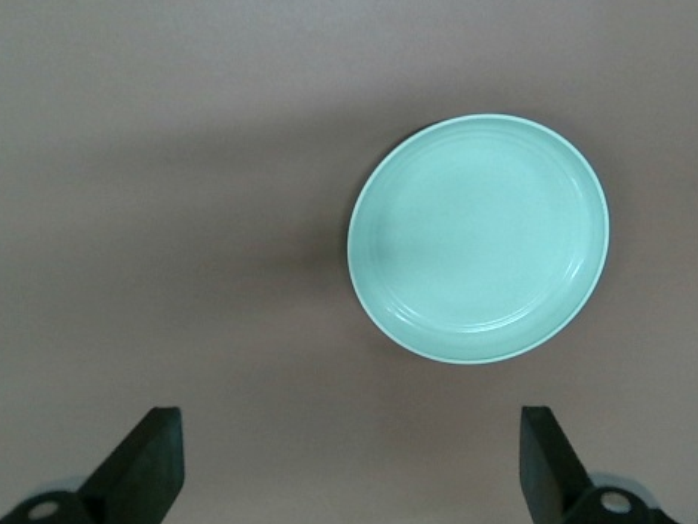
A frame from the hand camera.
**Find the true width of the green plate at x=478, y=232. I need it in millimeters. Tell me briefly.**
The width of the green plate at x=478, y=232 is 196 millimeters.

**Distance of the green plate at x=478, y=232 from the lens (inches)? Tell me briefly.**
The green plate at x=478, y=232 sits 17.6 inches from the camera.

